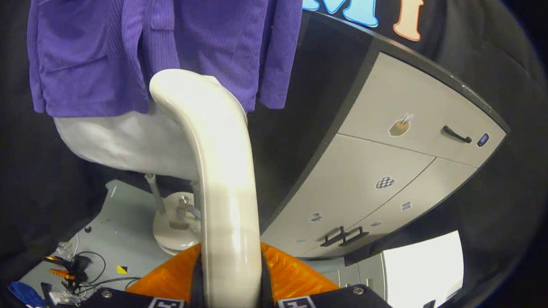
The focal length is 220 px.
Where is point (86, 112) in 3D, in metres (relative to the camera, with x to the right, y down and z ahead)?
(-0.230, -0.060, 0.198)

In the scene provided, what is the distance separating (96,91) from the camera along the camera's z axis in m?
0.18

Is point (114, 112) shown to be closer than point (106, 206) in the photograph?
Yes

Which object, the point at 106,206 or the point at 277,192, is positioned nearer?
the point at 277,192

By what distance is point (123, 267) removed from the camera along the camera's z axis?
30.45 inches

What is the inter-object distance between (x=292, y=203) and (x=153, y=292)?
1.261 feet

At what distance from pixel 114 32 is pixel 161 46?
2.57 inches

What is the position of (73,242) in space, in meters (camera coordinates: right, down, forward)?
(-1.036, 0.573, 0.722)

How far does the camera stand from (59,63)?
0.15 metres

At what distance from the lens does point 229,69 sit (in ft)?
0.67

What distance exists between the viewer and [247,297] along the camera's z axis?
3.27 inches

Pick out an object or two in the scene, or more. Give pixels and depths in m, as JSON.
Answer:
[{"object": "purple shirt", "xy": [170, 1], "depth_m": 0.136}, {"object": "pale mannequin torso", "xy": [116, 142], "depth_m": 0.244}]

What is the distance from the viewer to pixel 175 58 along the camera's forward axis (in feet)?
0.57

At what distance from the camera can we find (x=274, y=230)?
1.785 ft

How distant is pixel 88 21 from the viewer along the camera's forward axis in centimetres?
13.2

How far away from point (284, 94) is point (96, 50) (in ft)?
0.79

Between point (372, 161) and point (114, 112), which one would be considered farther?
point (372, 161)

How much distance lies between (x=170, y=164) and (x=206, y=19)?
0.718ft
